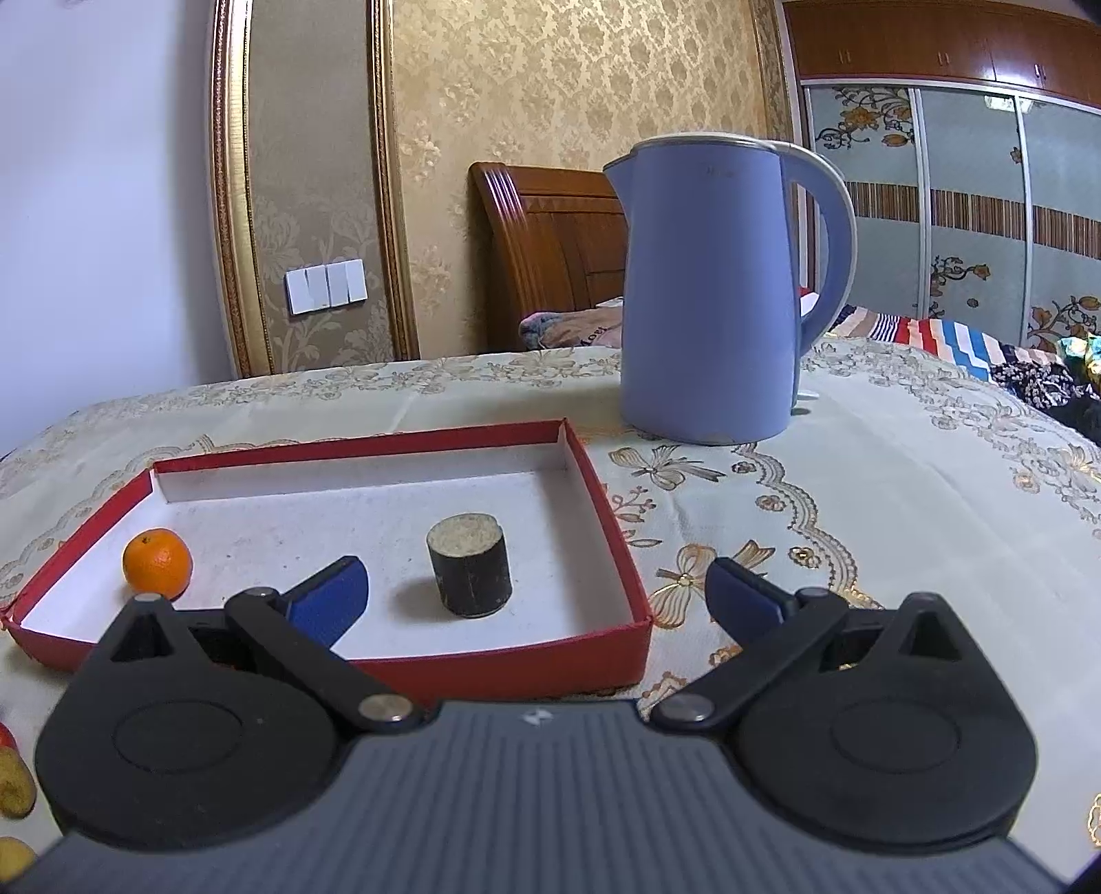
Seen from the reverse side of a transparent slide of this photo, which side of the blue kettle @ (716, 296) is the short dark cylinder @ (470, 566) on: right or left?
right

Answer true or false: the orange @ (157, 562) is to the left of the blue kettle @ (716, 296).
true

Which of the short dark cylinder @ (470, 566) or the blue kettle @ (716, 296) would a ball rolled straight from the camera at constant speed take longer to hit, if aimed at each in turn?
the blue kettle

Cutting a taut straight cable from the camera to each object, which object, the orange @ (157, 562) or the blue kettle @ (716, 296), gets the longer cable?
the blue kettle

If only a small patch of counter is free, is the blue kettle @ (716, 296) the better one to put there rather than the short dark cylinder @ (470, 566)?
no

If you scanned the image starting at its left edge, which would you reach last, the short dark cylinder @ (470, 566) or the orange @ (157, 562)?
the short dark cylinder

